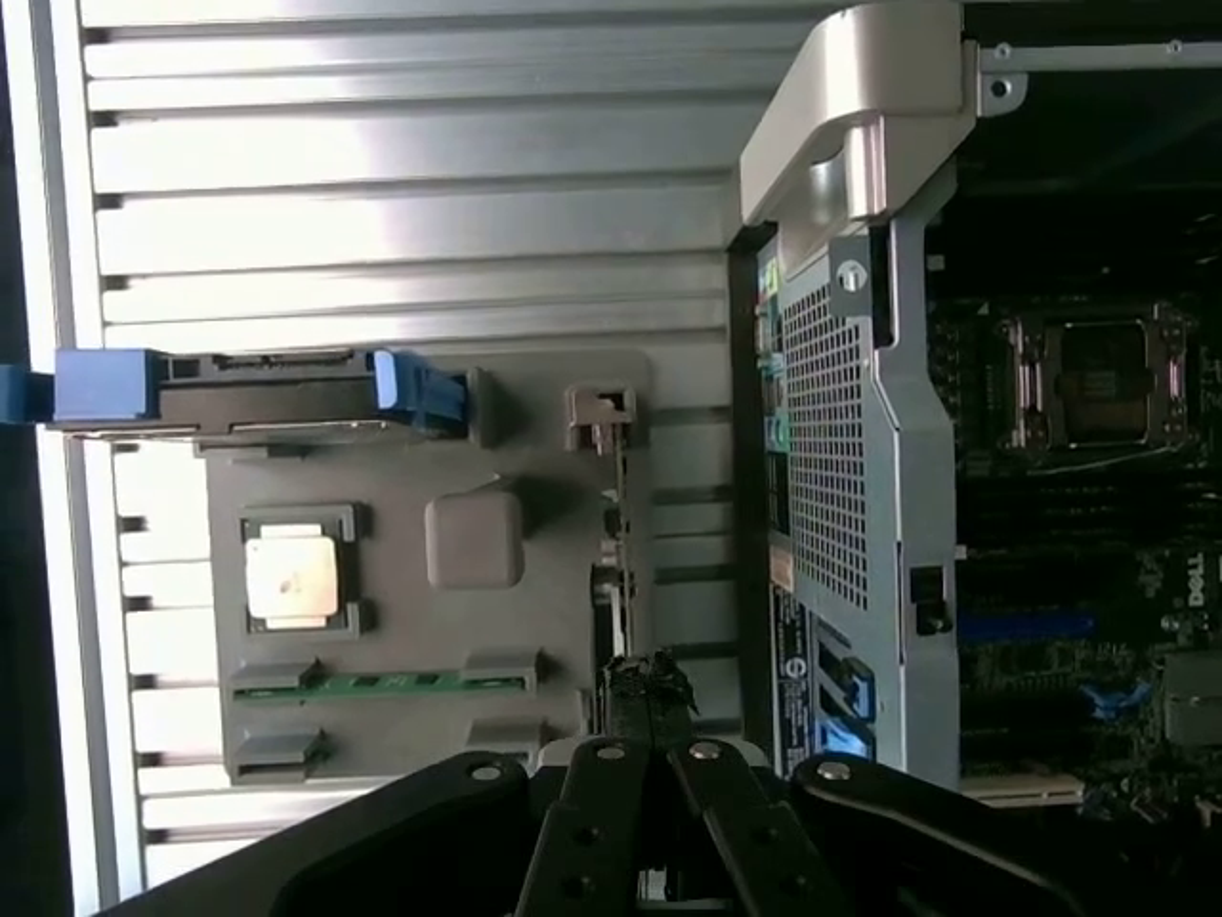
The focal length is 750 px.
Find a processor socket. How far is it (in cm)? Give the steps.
Location: (1096, 377)
Endpoints: (1012, 379), (1184, 373)
Size in pixels = √((1184 − 1012)² + (379 − 373)²) = 172 px
Real size ≈ 8.6 cm
Distance from the camera = focal length × real size / size in pixels = 750 × 8.6 / 172 = 37.5 cm
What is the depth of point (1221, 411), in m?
0.37
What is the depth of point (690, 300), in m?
0.38
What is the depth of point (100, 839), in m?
0.38
